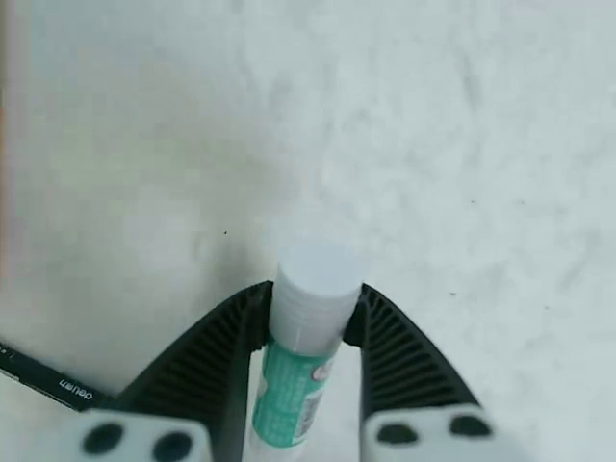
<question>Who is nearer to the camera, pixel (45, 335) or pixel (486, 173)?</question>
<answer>pixel (486, 173)</answer>
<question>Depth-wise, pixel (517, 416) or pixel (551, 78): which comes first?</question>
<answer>pixel (551, 78)</answer>
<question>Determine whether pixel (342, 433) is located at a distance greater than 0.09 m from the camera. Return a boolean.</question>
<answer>true</answer>
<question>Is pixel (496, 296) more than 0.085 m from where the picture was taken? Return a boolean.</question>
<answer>true</answer>
